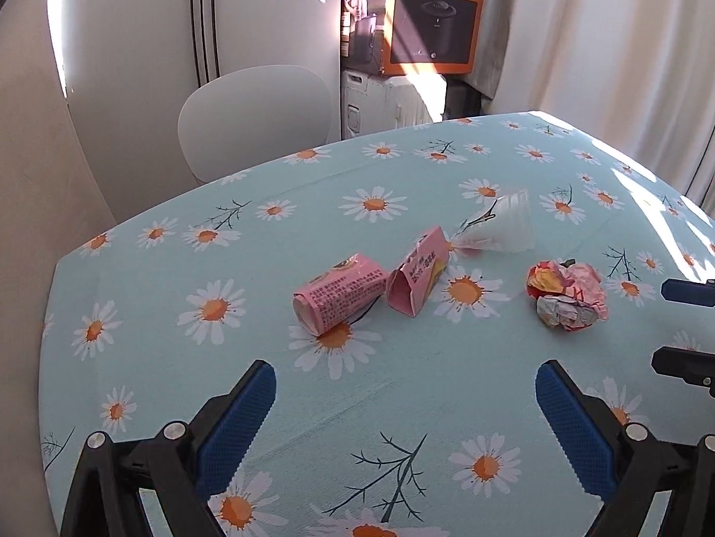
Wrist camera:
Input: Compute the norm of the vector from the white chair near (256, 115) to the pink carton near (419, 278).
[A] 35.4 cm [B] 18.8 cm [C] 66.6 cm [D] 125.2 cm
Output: C
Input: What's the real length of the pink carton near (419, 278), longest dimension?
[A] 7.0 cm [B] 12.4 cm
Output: A
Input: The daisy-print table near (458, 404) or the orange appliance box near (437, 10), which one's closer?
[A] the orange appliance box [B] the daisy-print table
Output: B
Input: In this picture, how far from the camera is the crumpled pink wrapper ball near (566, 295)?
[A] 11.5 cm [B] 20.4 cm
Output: B
